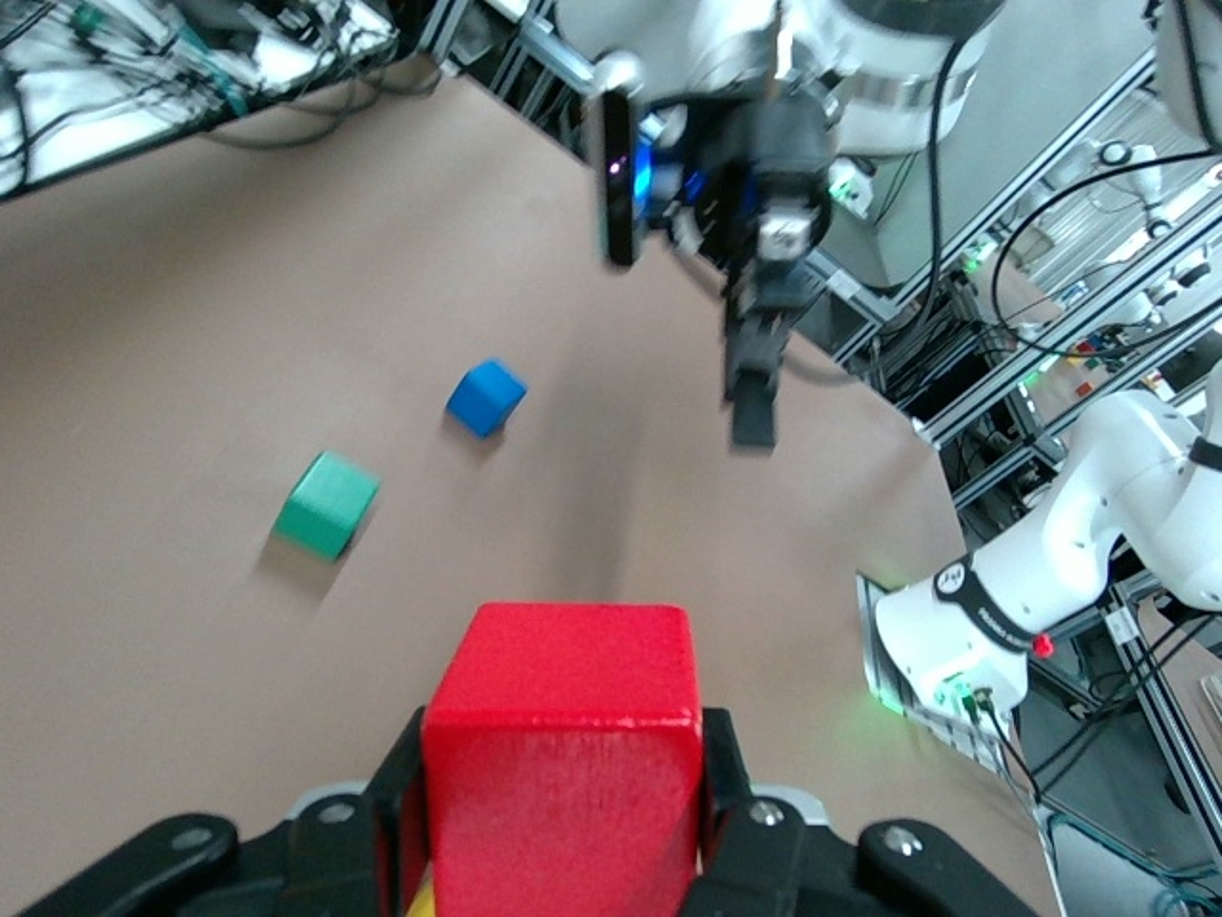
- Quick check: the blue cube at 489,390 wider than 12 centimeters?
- no
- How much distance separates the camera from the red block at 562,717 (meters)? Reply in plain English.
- In this image, the depth of the red block at 562,717 is roughly 0.135 meters.
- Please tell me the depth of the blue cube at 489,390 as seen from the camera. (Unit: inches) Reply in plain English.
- Looking through the camera, the blue cube at 489,390 is about 28.4 inches away.
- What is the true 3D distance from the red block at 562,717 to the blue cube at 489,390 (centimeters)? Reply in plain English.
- As the crow flies, the red block at 562,717 to the blue cube at 489,390 is 61.0 centimeters.
